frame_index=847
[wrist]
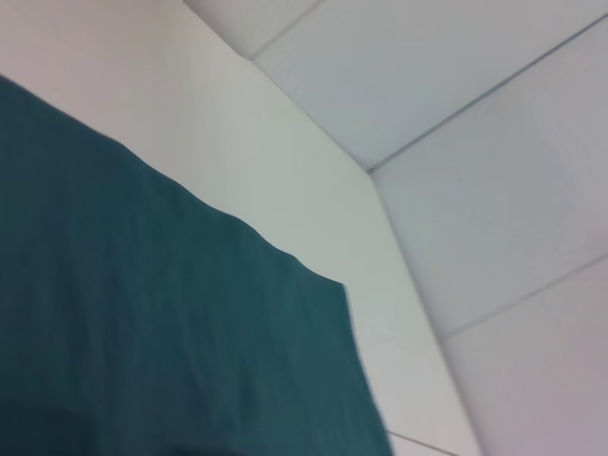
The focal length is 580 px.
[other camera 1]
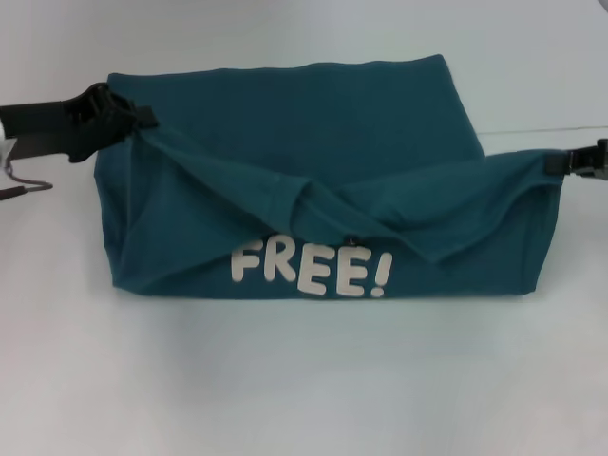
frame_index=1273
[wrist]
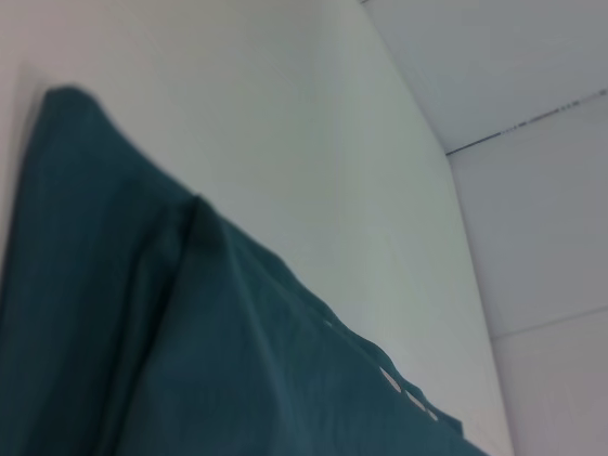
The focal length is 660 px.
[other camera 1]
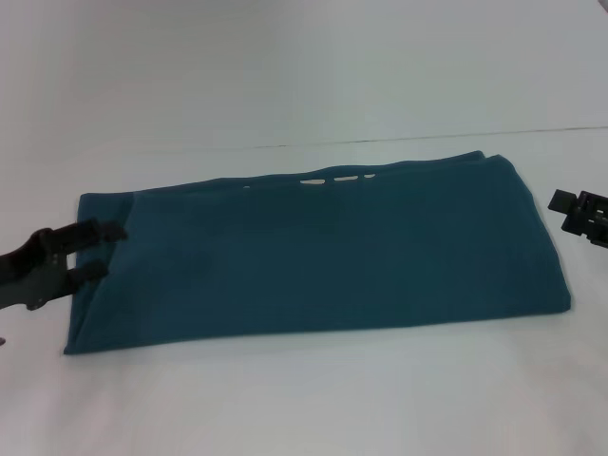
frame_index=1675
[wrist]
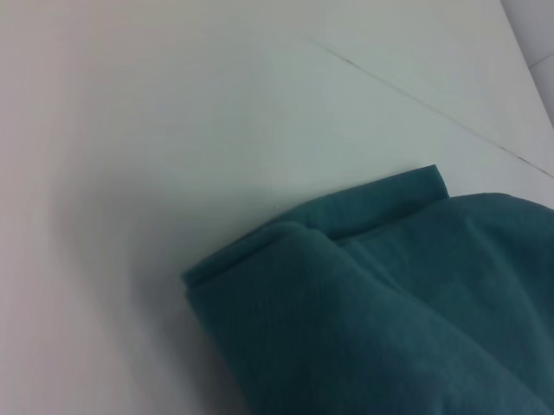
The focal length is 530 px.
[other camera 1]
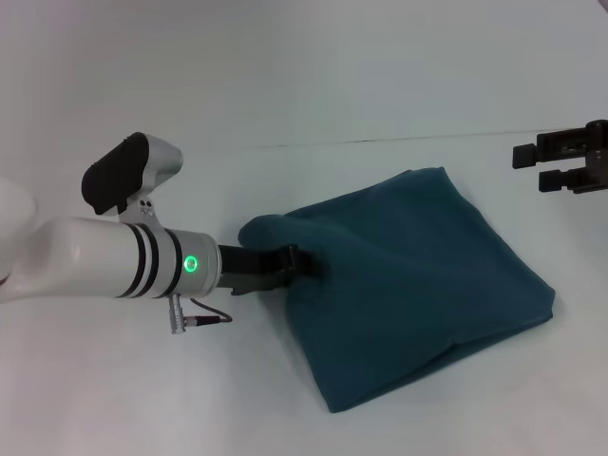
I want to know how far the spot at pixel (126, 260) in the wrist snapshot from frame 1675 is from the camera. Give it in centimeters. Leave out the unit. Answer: 18.3
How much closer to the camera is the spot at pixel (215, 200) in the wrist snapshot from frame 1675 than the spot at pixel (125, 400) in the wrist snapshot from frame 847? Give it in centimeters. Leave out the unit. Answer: 13.6
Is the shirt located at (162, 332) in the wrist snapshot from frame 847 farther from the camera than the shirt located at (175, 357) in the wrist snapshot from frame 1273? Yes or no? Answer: yes
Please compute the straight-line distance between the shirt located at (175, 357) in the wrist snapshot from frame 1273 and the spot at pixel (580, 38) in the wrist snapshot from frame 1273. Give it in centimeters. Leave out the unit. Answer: 100.5
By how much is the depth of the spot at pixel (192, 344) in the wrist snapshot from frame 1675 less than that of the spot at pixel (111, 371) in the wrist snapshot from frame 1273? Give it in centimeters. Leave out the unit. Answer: 5.9
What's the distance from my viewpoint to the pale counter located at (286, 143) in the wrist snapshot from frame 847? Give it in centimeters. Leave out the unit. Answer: 85.4
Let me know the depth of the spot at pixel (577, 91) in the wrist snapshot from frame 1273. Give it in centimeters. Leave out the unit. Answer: 113.9
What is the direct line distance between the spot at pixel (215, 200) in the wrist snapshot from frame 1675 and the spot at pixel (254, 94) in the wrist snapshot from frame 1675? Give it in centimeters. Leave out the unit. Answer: 7.7
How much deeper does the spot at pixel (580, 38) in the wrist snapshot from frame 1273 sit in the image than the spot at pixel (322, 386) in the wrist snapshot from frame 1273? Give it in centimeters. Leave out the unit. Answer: 65.6
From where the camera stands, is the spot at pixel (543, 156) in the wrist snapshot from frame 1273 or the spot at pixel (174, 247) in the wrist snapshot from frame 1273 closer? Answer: spot at pixel (174, 247) in the wrist snapshot from frame 1273
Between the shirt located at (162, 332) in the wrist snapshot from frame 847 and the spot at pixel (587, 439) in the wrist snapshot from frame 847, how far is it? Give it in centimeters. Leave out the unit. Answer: 64.3
